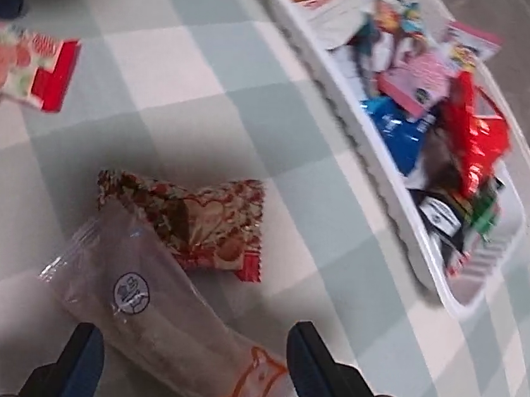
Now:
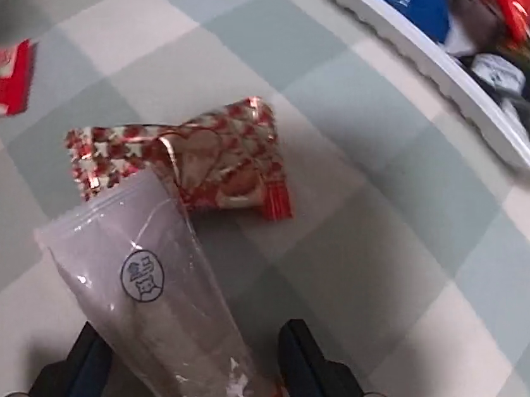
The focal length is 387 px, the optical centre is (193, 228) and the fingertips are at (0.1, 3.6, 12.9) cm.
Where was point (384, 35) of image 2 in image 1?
[362, 151]
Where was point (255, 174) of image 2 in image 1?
[240, 242]
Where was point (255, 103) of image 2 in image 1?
[254, 184]
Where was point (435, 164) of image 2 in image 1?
[368, 268]
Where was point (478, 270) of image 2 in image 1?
[377, 355]
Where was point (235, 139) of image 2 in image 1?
[233, 212]
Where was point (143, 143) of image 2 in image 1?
[167, 199]
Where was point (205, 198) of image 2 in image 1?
[204, 258]
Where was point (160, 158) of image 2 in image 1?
[178, 217]
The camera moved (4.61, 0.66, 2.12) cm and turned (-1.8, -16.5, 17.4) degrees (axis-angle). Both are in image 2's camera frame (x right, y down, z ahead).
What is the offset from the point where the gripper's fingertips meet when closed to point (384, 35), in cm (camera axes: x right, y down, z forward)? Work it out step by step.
Same point in image 1: (362, 151)
Lens distortion: too large to triangulate
Estimated depth ≈ 16.2 cm
Right of the camera ≈ 9.8 cm
Down from the camera ≈ -9.9 cm
From the fingertips = (right, down, depth) − fingertips = (9.8, -9.9, 16.2) − (0.1, 3.6, 12.9) = (9.7, -13.5, 3.3) cm
Between the fingers? no
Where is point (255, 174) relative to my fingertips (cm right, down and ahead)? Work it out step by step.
Same point in image 1: (240, 242)
Lens distortion: small
With the camera's turn undone = (240, 242) rotated by (1.8, 16.5, -17.4) degrees = (359, 197)
Shift in x = 359 − 255 = 104 px
Pixels from centre = 359 − 193 = 166 px
Depth = (focal length × move right − pixels from centre × move ahead) / shift = (387 × 4.61 − 166 × 2.12) / 104 = (1784.07 − 351.92) / 104 = 1432.15 / 104 = 13.8 cm
Right of the camera = (x − centre x) × depth / focal length = (255 − 193) × 13.8 / 387 = 2.2 cm
Down from the camera = (y − centre y) × depth / focal length = (174 − 228) × 13.8 / 387 = -1.9 cm
From the fingertips = (right, down, depth) − fingertips = (2.2, -1.9, 13.8) − (0.1, 3.6, 12.9) = (2.1, -5.5, 0.9) cm
Between the fingers? no
